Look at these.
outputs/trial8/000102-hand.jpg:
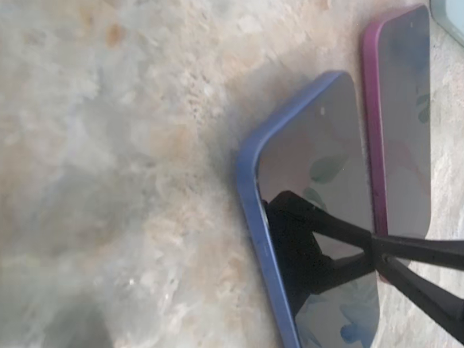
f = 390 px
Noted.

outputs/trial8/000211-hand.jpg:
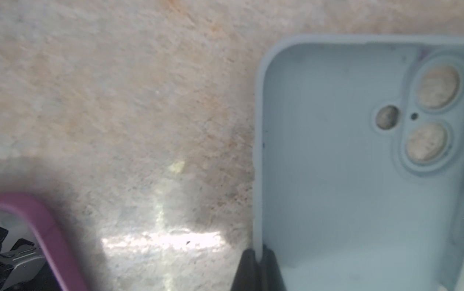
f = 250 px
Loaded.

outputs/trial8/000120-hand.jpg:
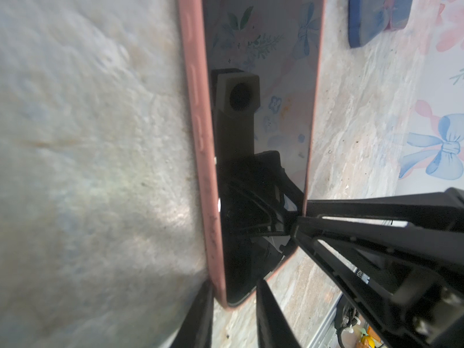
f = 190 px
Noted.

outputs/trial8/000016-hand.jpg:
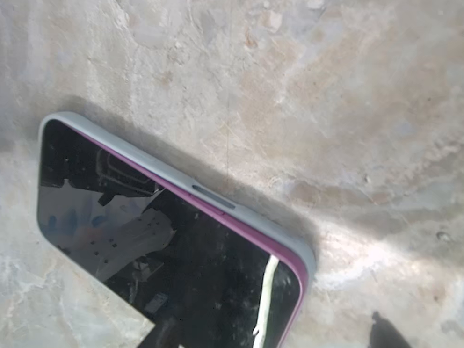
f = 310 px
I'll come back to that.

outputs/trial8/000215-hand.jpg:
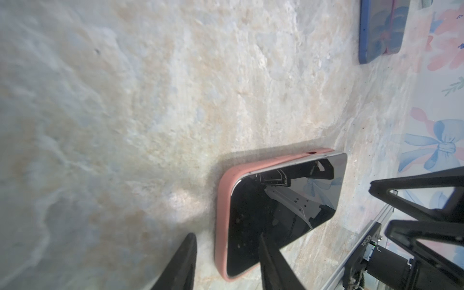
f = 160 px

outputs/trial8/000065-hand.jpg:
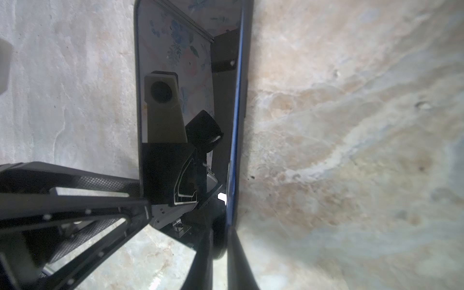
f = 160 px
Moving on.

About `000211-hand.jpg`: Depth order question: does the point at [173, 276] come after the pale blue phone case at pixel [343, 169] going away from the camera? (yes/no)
yes
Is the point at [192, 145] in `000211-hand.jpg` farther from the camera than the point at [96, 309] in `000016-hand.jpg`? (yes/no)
no
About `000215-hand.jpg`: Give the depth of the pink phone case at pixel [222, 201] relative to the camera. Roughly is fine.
about 4 inches
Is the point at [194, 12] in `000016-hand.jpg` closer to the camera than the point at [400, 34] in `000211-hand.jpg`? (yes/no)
no
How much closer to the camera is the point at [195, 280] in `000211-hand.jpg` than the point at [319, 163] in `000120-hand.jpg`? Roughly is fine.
2 inches
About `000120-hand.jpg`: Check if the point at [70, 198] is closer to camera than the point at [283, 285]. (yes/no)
yes
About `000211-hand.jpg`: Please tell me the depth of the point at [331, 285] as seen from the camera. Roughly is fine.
about 4 inches
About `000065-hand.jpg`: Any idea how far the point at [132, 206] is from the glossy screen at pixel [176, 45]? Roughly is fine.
about 4 inches
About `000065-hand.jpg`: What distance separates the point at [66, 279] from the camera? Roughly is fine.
about 3 inches
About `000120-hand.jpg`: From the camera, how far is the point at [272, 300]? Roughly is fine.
about 3 inches
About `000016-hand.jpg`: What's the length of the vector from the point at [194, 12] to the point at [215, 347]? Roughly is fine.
about 5 inches
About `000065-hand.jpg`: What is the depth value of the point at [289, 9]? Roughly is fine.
about 3 inches
